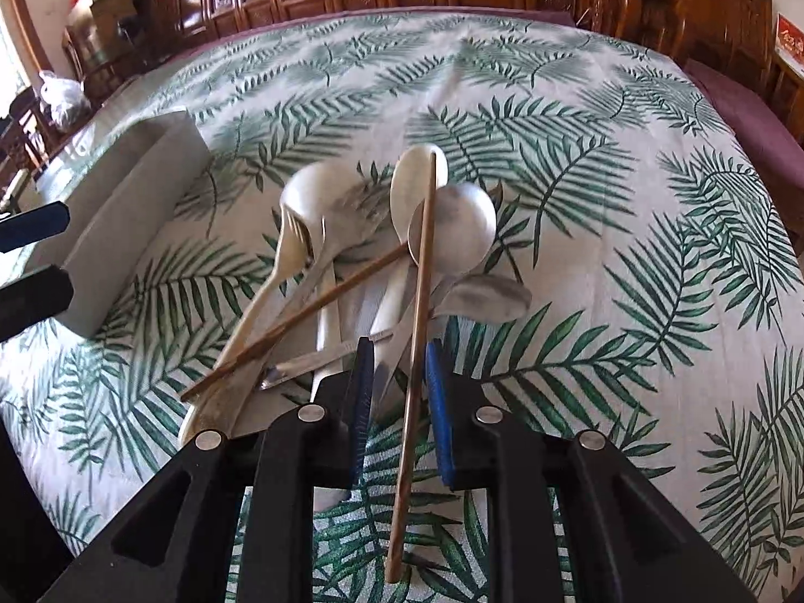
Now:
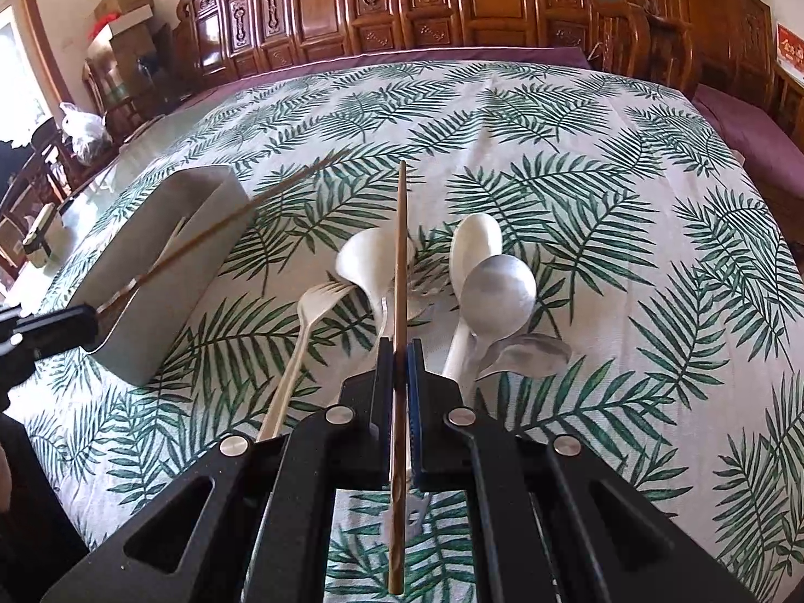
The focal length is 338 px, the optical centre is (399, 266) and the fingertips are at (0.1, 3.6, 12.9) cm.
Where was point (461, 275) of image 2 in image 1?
[404, 206]
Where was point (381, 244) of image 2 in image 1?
[326, 177]
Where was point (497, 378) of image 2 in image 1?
[444, 322]
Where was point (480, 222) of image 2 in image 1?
[428, 151]
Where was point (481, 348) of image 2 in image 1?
[427, 286]
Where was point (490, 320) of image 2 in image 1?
[442, 257]
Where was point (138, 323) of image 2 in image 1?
[86, 273]
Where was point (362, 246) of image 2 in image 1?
[306, 180]
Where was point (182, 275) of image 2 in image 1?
[131, 221]
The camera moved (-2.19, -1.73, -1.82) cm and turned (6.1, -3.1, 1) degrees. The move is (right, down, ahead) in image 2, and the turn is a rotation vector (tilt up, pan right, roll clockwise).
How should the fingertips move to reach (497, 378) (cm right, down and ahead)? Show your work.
In image 1: (444, 322)
Lens distortion: too large to triangulate
Depth ≈ 16.5 cm
Right of the camera ≈ 5.1 cm
Down from the camera ≈ 5.8 cm
Offset = (right, down, depth) − fingertips = (5.1, 5.8, 16.5) − (0.1, 3.6, 12.9) = (5.0, 2.2, 3.6) cm
Would the fingertips close on that exact spot? no
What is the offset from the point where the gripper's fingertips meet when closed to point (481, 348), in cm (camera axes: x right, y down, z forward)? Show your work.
In image 1: (427, 286)
Lens distortion: too large to triangulate
Depth ≈ 17.7 cm
Right of the camera ≈ 4.5 cm
Down from the camera ≈ 4.5 cm
Offset = (right, down, depth) − fingertips = (4.5, 4.5, 17.7) − (0.1, 3.6, 12.9) = (4.4, 0.9, 4.8) cm
Would the fingertips close on that exact spot? no
